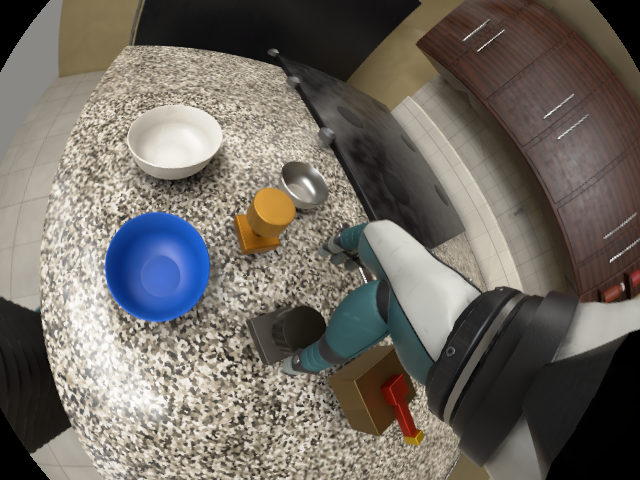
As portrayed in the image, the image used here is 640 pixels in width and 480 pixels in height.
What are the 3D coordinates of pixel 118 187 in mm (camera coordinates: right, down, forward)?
(-269, -70, 196)

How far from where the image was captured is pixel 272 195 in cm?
23.3

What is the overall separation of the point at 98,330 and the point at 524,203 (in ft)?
7.43

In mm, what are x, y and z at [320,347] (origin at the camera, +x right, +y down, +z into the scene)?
(0, 62, 115)

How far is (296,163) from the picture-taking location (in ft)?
1.16

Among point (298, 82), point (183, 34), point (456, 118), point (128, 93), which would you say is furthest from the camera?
point (456, 118)

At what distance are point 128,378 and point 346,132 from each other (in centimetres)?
69.2

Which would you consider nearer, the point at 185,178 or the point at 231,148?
the point at 185,178

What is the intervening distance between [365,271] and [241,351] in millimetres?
245

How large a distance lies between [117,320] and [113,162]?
0.22m

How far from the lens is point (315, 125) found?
53.5cm

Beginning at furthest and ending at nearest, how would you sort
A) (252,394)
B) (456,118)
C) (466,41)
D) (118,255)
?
(456,118), (466,41), (252,394), (118,255)

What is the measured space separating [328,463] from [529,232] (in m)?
2.06

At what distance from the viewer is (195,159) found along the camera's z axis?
27.5cm

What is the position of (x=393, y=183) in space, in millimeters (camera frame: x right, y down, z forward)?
(210, -162, 585)

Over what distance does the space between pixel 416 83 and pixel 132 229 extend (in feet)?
8.59

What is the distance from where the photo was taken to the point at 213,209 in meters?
0.27

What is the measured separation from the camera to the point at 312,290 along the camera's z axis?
30.8 centimetres

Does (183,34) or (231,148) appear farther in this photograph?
(183,34)

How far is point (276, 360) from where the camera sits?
0.674 feet

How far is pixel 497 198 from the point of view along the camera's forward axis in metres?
1.42

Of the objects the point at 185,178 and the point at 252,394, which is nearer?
the point at 252,394

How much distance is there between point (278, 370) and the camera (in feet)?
0.74
